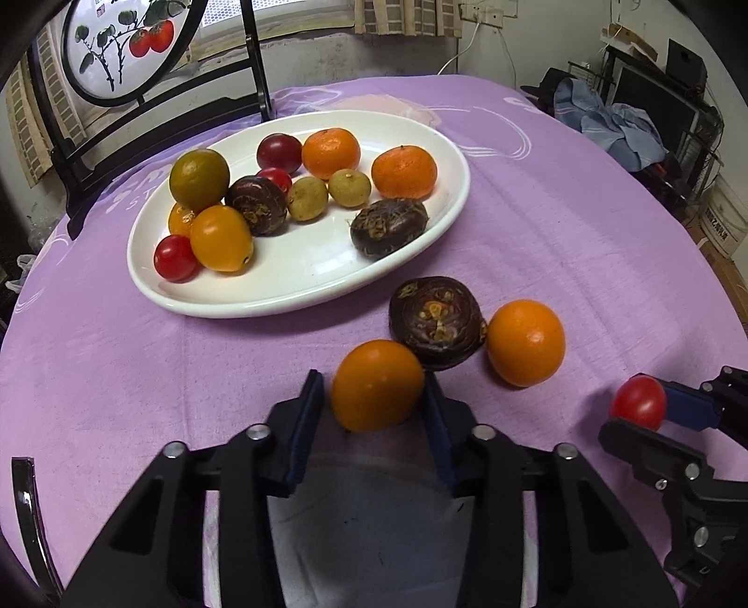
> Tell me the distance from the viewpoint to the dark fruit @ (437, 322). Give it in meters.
The dark fruit @ (437, 322) sits about 0.117 m away.
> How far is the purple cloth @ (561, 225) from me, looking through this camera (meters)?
0.174 m.
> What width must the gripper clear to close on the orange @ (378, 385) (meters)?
Approximately 0.037 m.
